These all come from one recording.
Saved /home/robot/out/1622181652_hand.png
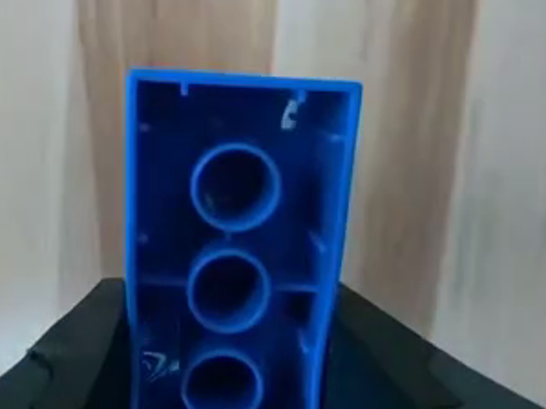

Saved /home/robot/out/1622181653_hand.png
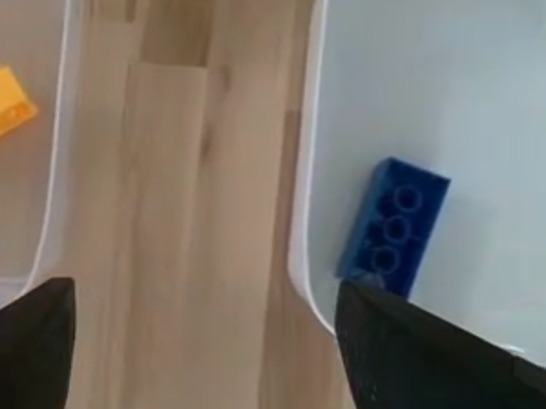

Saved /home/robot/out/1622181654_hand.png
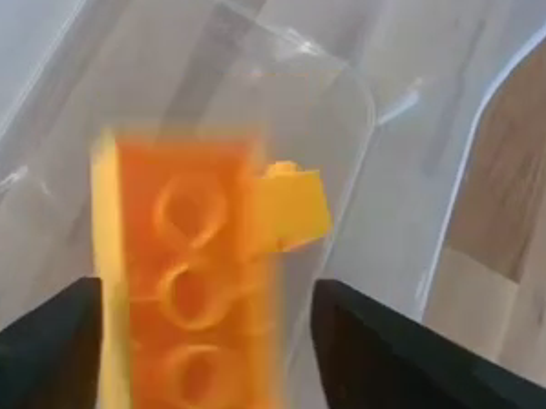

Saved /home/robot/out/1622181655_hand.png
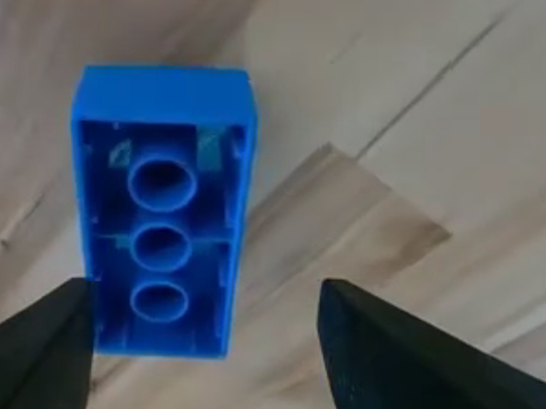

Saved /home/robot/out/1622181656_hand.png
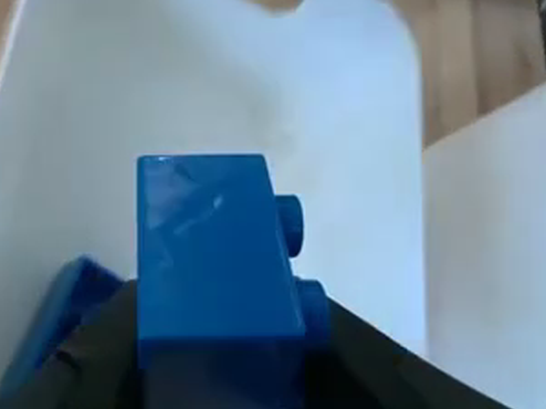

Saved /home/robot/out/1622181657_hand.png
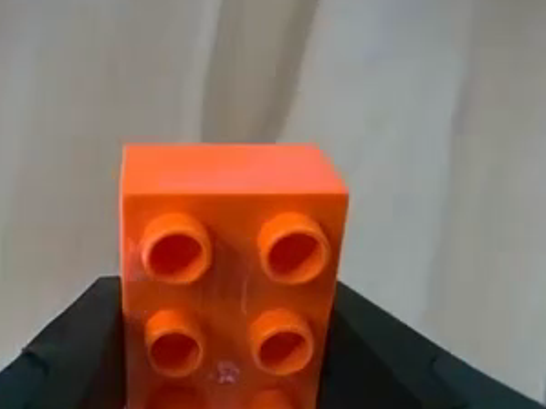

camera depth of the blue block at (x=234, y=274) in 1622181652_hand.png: 9.2 centimetres.
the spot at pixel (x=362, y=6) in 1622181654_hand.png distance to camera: 25.3 centimetres.
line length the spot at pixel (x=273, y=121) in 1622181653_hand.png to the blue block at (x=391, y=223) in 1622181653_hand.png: 8.2 centimetres.
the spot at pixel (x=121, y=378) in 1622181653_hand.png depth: 30.3 centimetres.
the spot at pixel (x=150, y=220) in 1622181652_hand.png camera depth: 8.6 centimetres.
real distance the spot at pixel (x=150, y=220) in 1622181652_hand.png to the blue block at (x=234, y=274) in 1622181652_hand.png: 1.6 centimetres.
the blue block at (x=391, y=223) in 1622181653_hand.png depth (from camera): 31.0 centimetres.
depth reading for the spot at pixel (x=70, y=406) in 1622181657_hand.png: 5.9 centimetres.
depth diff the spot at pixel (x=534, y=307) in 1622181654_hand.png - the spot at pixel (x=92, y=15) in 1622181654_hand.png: 3.5 centimetres.
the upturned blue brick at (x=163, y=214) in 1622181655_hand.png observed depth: 11.4 centimetres.
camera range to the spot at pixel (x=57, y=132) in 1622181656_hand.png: 21.4 centimetres.
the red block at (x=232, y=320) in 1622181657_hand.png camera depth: 8.4 centimetres.
